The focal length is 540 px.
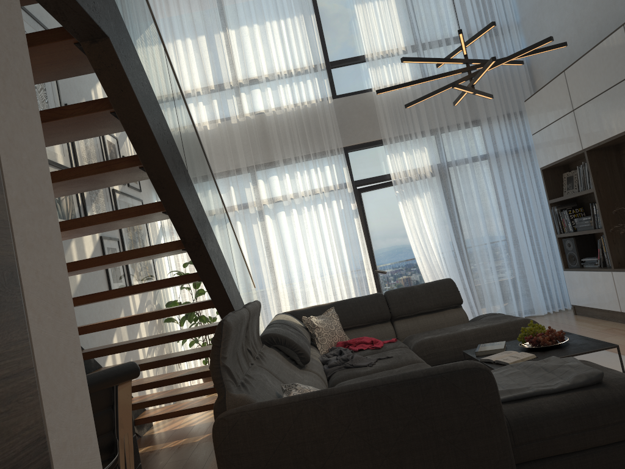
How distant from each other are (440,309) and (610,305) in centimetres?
183

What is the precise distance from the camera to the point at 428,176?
6.46m

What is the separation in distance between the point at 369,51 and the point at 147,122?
16.4ft

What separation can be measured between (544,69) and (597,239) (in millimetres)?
2049

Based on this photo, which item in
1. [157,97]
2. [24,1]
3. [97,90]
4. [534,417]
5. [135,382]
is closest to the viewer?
[24,1]

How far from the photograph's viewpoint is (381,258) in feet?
22.6

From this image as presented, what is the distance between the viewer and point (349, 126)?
6.70 meters

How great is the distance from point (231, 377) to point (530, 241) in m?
5.34

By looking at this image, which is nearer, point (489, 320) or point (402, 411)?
point (402, 411)

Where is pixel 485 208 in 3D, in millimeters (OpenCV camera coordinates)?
(2083, -312, 6516)

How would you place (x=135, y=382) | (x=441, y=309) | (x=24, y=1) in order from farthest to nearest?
1. (x=441, y=309)
2. (x=135, y=382)
3. (x=24, y=1)

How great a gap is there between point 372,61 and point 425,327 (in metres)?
3.48

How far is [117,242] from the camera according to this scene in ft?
16.2

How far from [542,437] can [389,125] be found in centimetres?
490

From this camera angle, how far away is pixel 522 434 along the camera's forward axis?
6.76 ft

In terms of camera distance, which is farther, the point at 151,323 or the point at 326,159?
the point at 326,159

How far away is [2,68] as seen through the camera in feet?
2.41

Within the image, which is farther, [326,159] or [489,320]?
[326,159]

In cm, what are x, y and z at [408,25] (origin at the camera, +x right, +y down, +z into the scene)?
(117, -255, 661)

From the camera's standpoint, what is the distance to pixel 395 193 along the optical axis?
6495mm

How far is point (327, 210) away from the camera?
21.7 ft

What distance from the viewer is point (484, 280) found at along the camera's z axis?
649 cm

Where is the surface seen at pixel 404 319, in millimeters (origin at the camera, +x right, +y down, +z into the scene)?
(813, 749, 4760)
